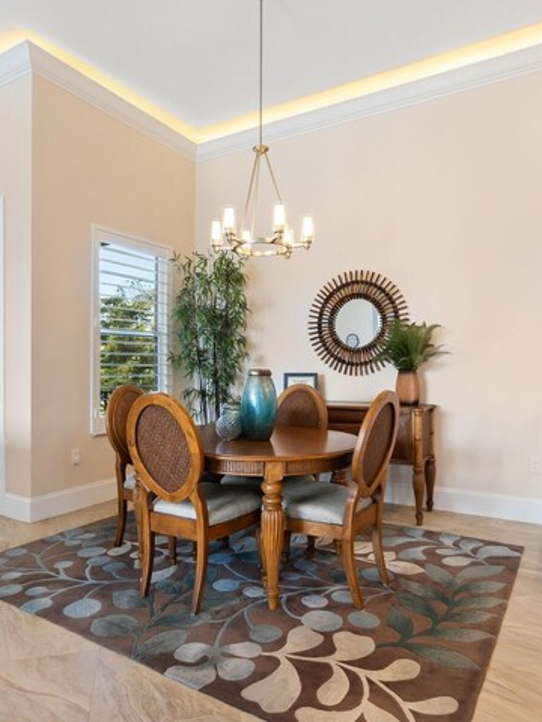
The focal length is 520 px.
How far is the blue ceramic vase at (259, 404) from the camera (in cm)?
271.1
